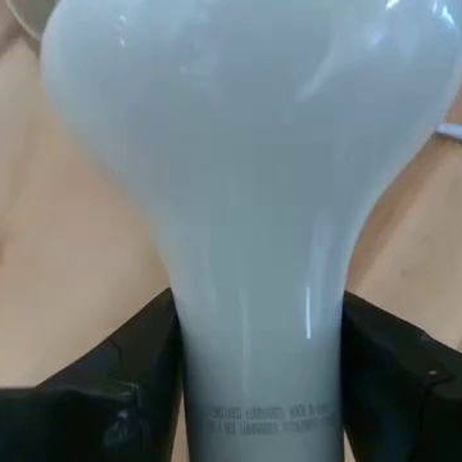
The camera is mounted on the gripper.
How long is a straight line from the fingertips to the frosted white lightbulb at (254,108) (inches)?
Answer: about 2.2 inches
